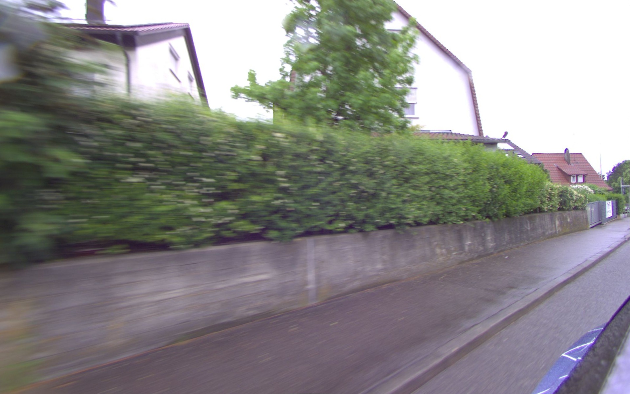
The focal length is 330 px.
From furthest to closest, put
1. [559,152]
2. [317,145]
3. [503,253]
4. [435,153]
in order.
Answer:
[559,152], [503,253], [435,153], [317,145]

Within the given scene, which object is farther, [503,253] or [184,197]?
[503,253]

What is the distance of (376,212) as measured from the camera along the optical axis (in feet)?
16.5

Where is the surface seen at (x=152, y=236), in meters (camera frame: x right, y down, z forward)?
(-1.49, 0.39, 3.05)

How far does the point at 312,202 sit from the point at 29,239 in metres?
2.82

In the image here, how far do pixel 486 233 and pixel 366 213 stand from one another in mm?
4467

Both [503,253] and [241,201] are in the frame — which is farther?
[503,253]

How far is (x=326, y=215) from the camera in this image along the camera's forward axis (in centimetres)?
465

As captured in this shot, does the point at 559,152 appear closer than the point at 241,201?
No

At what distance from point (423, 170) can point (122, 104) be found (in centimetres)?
467

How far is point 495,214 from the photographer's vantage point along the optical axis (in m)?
8.27

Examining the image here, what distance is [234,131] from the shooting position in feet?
11.8

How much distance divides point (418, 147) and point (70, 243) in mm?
5076

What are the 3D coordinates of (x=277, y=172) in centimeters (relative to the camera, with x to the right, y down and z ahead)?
(-40, -24, 392)

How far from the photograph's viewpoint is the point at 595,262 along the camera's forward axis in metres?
7.15

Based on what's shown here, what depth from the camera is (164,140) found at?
3092mm

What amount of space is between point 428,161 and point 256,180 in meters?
3.51

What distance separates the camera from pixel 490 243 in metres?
7.95

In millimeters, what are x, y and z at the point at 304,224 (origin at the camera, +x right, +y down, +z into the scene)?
(-75, 396, 4262)

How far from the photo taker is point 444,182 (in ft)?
20.8

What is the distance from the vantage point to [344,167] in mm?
4635

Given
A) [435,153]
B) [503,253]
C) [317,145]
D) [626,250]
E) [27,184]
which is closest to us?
[27,184]

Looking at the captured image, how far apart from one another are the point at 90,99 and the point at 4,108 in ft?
1.78
